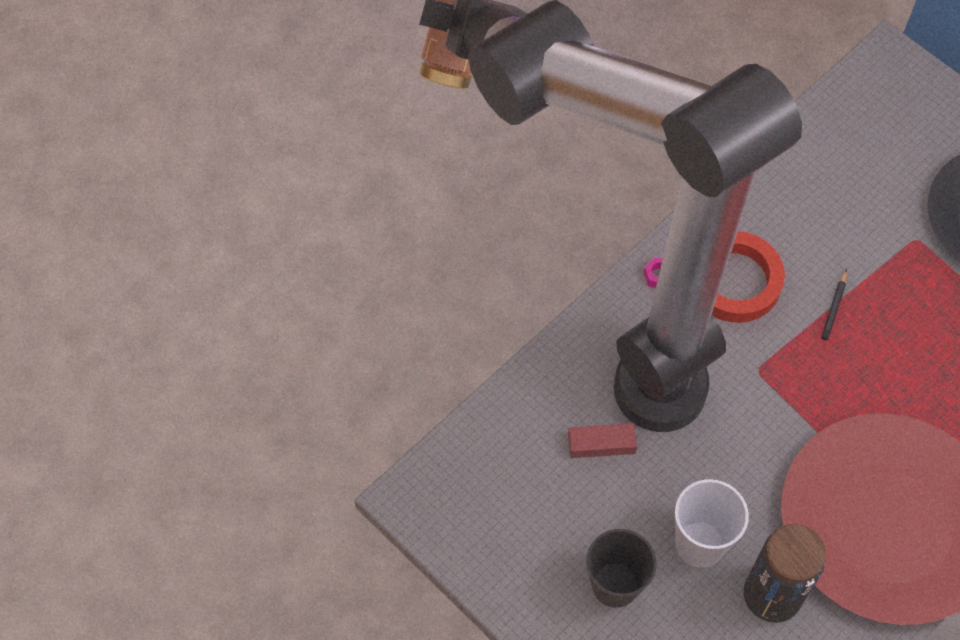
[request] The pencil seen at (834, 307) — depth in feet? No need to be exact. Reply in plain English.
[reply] Its depth is about 6 feet.
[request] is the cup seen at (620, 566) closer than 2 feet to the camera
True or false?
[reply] false
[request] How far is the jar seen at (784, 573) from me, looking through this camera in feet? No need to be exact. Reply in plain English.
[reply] About 5 feet from the camera.
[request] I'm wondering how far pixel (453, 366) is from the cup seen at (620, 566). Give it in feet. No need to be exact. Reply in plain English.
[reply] roughly 4 feet
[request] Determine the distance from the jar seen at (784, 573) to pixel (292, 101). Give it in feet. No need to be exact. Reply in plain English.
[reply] They're about 6 feet apart.
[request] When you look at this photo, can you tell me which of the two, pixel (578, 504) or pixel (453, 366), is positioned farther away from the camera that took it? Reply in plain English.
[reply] That's pixel (453, 366).
